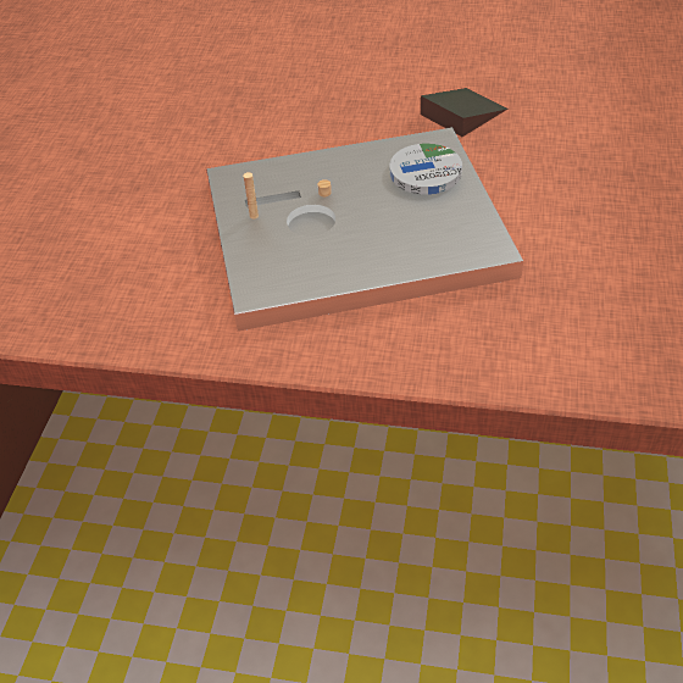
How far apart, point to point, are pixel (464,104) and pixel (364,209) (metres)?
About 0.159 metres
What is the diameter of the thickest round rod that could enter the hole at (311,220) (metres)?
About 0.034 metres
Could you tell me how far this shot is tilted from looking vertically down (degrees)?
About 43°
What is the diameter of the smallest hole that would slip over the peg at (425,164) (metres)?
About 0.053 metres
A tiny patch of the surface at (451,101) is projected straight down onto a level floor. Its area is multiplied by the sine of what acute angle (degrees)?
About 72°
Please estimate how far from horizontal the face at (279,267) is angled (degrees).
About 0°
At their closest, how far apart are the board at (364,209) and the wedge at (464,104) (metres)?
About 0.013 metres
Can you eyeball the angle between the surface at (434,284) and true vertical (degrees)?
About 0°
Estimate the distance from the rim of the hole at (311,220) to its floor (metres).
About 0.007 metres
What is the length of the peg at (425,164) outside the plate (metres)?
About 0.007 metres
